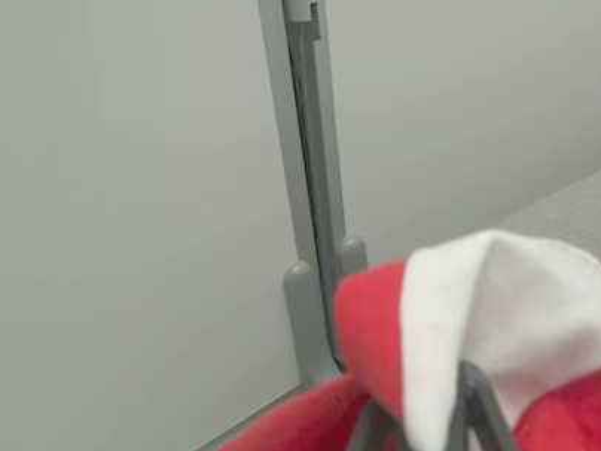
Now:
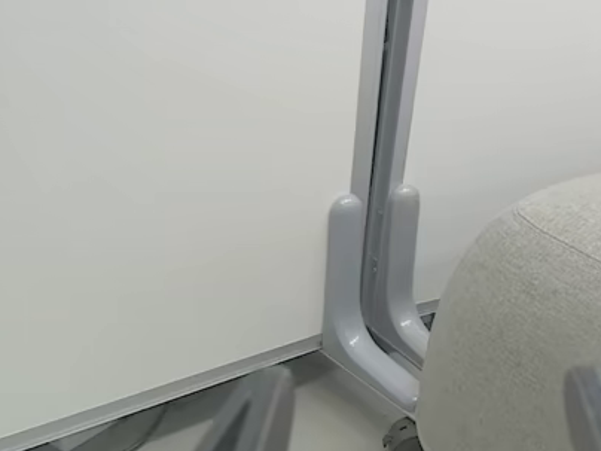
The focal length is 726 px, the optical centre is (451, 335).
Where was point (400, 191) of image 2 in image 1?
[346, 243]
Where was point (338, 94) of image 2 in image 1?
[266, 182]
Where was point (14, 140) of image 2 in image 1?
out of view
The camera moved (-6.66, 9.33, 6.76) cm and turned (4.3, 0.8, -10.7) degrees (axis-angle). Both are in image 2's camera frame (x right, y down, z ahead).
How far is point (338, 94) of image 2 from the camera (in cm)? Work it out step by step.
In image 1: (266, 182)
Lens distortion: small
Corrected for the turn = (266, 182) rotated by (-4.3, -0.8, 10.7) degrees = (284, 205)
Disparity in y = 205 - 94 = 111 px
Pixels from centre = 205 - 335 = -130 px
Depth = (focal length * move down - pixels from centre * move ahead) / disparity = (726 * 9.33 - (-130) * 6.76) / 111 = (6773.58 - (-878.8)) / 111 = 7652.38 / 111 = 68.9 cm
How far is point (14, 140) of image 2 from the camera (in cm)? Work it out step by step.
In image 1: out of view, so can't triangulate
Depth: about 51.0 cm
